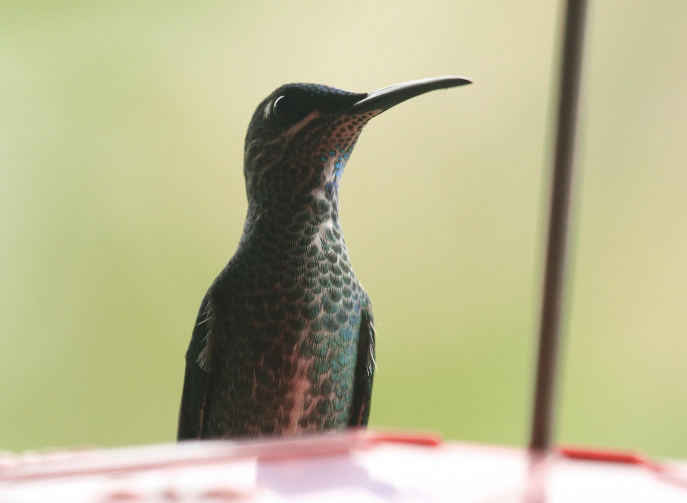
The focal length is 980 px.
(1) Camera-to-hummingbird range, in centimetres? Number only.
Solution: 17.2
